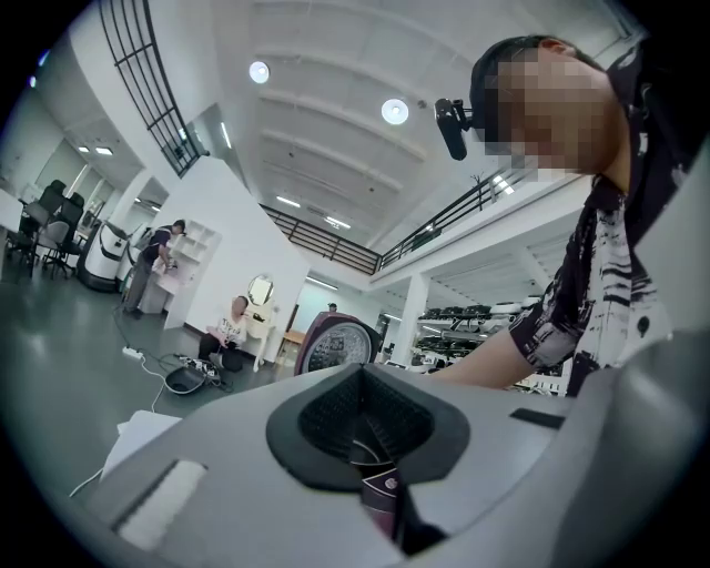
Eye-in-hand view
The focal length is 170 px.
Input: How far off is the lid at [333, 346] from whoever took this picture? Round it.
Output: around 0.4 m
Input: 1 m: is point [288, 336] farther than that from the camera? Answer yes or no.
Output: yes
Input: How far is point [352, 172] from where the picture was taken? Round it.
Output: around 5.5 m
Input: What's the distance from my viewpoint to point [439, 213]? Round it.
Output: around 3.0 m
